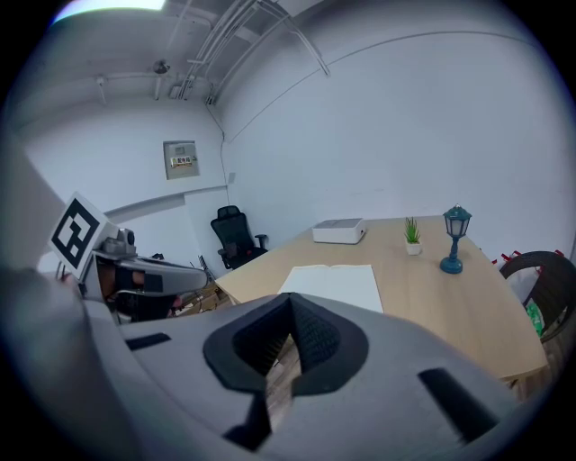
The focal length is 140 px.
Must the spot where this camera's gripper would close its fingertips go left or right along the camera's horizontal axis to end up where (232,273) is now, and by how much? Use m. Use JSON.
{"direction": "left", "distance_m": 0.262}

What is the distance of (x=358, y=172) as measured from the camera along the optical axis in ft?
3.01

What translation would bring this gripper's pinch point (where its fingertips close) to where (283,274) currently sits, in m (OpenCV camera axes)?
(-0.011, 0.133, 0.410)

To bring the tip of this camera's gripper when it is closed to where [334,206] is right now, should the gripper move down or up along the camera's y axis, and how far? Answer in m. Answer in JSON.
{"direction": "up", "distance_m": 0.226}

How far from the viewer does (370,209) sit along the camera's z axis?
3.086 feet

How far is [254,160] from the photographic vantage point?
1.60 metres

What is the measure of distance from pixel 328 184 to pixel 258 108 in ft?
4.22

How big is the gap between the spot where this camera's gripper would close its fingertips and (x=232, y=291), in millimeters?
446

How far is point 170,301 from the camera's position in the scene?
0.417ft

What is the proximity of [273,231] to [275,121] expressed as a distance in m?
1.29

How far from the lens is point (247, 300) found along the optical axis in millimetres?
396

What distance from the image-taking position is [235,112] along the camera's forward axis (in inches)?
61.65

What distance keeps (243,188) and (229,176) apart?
0.36 m

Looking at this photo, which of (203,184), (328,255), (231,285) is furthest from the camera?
(203,184)

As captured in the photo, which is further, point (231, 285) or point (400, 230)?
point (400, 230)

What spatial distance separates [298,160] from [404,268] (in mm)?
1185

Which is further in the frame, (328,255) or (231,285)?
(328,255)

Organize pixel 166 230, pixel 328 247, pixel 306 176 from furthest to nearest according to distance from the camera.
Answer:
pixel 166 230 → pixel 306 176 → pixel 328 247

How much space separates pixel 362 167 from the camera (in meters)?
0.89

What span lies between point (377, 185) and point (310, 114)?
2.713ft

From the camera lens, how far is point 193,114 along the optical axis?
4.963 feet

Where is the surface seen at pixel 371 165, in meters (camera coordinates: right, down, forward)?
(0.595, -0.444, 0.843)

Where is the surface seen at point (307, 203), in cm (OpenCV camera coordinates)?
(18.2, -22.1, 129.1)

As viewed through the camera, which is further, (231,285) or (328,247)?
(328,247)

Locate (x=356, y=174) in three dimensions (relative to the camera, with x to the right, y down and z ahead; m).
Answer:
(0.517, -0.398, 0.929)

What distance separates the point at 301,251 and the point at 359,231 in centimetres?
31.8

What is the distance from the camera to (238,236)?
1919mm
